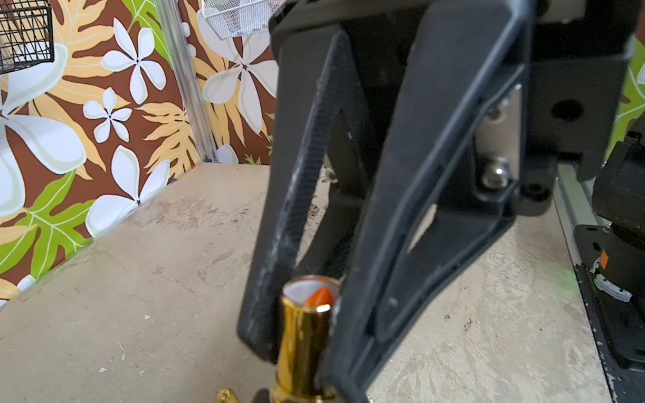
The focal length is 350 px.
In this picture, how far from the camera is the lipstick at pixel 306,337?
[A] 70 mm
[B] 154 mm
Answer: A
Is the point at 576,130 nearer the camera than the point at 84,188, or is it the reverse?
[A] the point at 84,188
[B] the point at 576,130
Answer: B
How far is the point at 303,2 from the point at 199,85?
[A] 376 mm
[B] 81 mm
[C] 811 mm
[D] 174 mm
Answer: C
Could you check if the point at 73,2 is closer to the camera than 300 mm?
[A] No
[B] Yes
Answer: A
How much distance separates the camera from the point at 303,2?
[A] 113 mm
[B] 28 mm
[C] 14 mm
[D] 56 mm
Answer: A
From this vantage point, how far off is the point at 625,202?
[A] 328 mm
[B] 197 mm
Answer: A
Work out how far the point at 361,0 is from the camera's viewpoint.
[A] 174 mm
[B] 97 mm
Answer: B
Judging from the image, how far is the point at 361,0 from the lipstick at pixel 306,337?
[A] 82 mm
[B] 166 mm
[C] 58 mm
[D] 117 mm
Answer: A
